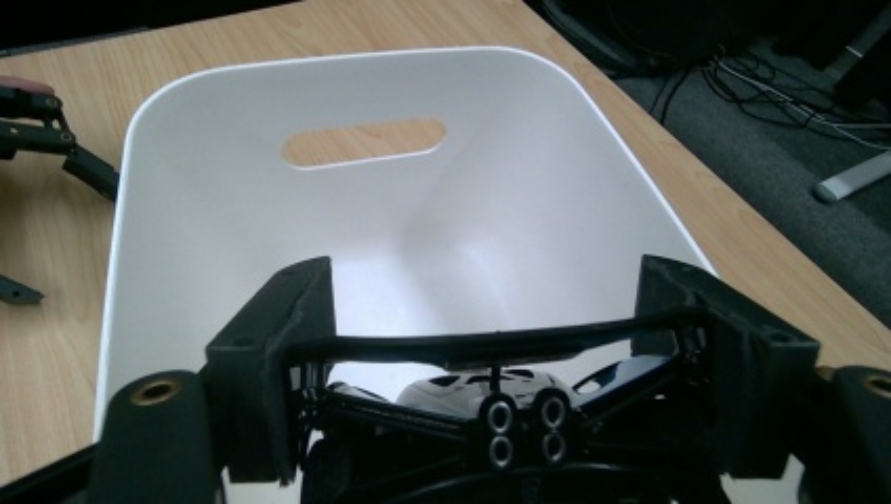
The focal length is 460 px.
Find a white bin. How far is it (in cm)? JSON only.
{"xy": [547, 190], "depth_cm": 23.2}
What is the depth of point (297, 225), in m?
0.26
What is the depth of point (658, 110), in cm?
144.5
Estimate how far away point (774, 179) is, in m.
1.34
